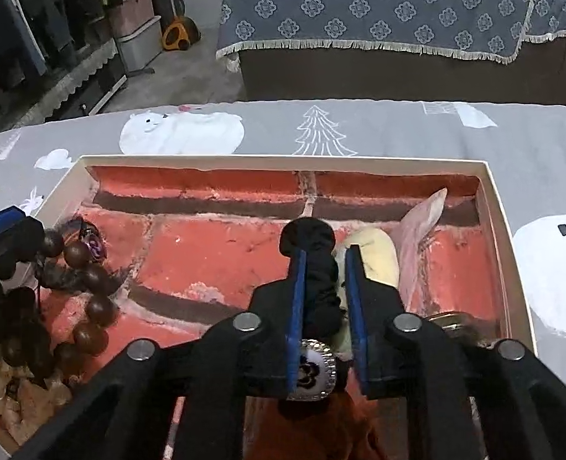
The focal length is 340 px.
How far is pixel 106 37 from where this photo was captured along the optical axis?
1.997 meters

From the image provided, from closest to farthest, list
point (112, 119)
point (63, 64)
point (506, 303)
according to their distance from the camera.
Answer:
point (506, 303), point (112, 119), point (63, 64)

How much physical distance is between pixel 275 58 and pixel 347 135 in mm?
1119

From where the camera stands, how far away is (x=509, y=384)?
0.168ft

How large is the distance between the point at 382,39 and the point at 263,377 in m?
1.343

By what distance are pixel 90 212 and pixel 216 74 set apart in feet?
7.088

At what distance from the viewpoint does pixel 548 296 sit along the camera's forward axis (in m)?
0.152

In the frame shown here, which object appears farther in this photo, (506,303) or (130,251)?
(130,251)

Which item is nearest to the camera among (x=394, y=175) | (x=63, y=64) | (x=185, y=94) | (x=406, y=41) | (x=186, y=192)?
(x=394, y=175)

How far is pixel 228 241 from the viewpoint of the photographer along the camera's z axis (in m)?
0.225

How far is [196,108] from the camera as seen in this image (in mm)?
354

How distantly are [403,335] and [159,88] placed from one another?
2.449 metres

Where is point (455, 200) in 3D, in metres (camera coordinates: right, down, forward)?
(0.116, -0.017, 0.210)

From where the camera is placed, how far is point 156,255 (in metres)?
0.226

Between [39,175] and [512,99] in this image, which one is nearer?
[39,175]

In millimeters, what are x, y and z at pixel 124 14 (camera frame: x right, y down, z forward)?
(-1294, -1576, 2049)

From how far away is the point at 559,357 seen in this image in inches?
5.09

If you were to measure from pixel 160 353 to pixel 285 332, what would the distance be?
0.097 ft

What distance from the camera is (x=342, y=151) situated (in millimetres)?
268

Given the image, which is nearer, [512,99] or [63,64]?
[512,99]

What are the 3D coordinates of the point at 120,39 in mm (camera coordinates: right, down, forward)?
(-1329, -1408, 2155)

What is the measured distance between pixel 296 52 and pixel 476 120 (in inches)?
43.87

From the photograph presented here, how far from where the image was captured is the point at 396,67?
1192 mm
